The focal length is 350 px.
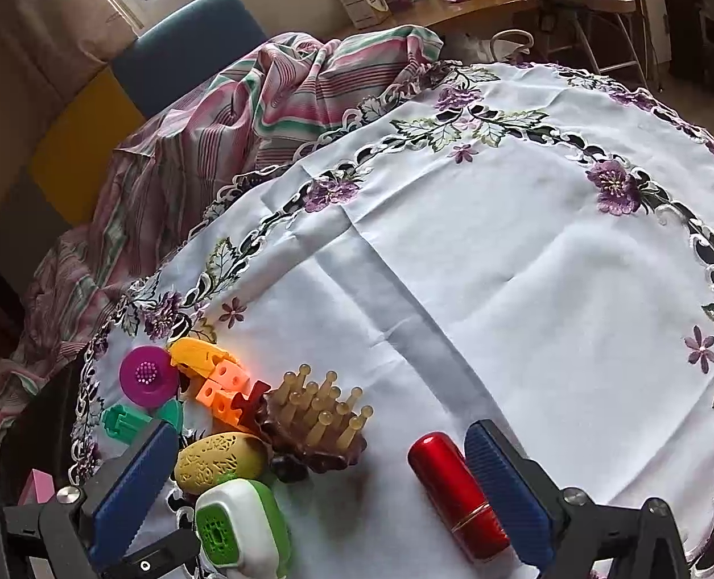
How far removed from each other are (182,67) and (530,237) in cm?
89.0

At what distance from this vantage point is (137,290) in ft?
1.35

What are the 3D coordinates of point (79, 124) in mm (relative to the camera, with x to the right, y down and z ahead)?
(-724, -472, 644)

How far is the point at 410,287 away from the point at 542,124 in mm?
241

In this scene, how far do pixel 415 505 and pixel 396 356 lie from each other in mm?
95

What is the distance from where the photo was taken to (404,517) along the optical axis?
15.7cm

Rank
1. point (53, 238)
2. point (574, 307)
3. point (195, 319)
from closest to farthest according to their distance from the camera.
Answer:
point (574, 307)
point (195, 319)
point (53, 238)

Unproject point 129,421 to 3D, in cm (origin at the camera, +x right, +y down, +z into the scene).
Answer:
(-17.3, 10.0, 21.3)

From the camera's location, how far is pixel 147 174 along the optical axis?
1.743 ft

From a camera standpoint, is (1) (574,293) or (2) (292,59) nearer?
(1) (574,293)

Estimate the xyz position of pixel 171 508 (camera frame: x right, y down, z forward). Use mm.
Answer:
(-142, 170, 205)

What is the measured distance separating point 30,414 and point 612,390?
0.83 meters

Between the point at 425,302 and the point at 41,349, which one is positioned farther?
the point at 41,349

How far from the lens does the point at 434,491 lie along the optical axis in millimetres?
145

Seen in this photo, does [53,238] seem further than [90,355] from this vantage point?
Yes

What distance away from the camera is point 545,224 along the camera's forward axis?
235 millimetres

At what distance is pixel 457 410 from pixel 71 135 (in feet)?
3.50

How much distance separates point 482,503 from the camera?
0.13m

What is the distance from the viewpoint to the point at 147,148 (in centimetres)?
57.7

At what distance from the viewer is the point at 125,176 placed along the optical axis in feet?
1.94

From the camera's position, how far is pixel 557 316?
19.2 centimetres

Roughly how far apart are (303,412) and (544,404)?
0.431 ft

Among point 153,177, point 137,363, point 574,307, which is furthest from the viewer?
point 153,177
